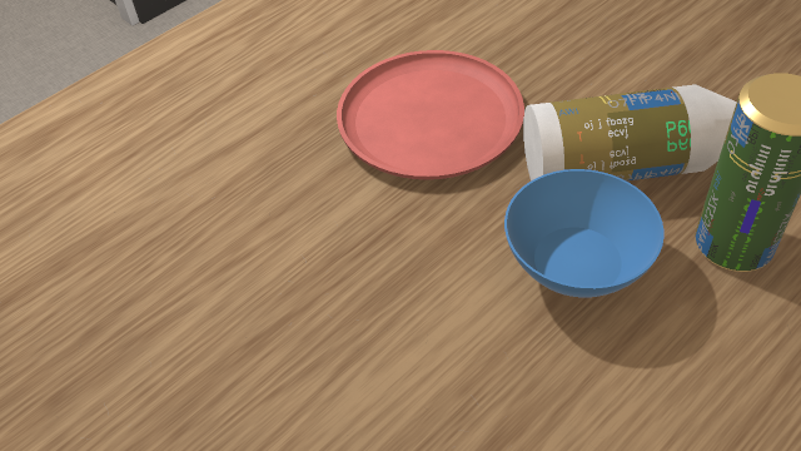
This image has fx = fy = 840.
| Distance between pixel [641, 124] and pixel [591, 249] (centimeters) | 9.4 centimetres |
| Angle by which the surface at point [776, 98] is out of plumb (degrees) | 90° |
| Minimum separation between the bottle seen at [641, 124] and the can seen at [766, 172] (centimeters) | 2.8 centimetres |
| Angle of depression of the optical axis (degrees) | 49° |
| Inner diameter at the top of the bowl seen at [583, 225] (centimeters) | 9.9 centimetres |
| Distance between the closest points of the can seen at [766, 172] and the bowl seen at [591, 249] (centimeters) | 3.4 centimetres |
